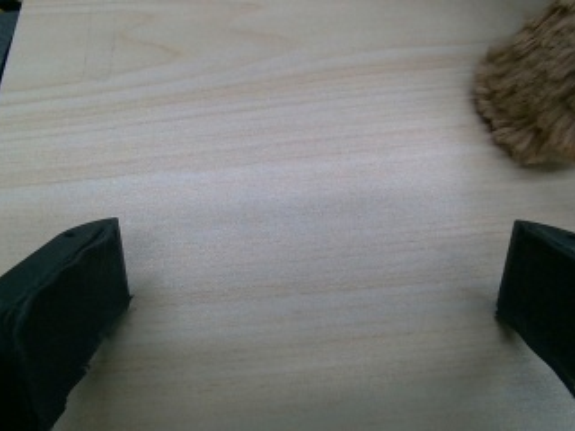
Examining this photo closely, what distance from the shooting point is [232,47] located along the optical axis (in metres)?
0.139

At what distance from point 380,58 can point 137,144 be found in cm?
8.7

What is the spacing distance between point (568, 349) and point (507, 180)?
0.193 ft

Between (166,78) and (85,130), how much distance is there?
0.032 meters

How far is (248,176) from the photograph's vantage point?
11.6 cm

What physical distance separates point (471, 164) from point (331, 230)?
0.048 meters

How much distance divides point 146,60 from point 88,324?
100 millimetres

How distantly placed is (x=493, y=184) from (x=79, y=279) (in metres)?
0.110

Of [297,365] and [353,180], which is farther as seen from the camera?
[353,180]

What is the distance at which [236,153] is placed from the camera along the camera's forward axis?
0.391 feet

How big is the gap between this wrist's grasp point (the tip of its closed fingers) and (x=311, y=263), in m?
0.011

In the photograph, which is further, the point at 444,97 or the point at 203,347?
the point at 444,97

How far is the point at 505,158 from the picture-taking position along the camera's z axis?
0.119 m

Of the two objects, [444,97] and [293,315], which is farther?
[444,97]

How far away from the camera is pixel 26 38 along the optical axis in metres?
0.141

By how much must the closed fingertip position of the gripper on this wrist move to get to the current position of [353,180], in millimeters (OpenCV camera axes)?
(13, -18, 2)

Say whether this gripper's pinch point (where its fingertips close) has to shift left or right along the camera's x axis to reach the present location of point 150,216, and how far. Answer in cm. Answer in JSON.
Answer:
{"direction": "left", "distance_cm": 4.6}

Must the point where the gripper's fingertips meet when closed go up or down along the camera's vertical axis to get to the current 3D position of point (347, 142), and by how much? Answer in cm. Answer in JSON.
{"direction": "up", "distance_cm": 3.0}

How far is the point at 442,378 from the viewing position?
3.65 inches

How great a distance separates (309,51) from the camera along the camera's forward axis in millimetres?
138

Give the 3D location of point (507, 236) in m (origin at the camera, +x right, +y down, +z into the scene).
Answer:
(0.061, 0.006, 0.109)

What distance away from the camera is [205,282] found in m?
0.102

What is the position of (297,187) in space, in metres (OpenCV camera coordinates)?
(0.003, -0.008, 0.114)

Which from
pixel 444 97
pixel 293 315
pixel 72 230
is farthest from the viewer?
pixel 444 97

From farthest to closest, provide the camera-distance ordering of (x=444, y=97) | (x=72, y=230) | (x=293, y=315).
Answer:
(x=444, y=97) > (x=293, y=315) > (x=72, y=230)

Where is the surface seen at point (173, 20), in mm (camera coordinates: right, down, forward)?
(-43, -73, 145)

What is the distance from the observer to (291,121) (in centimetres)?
12.5
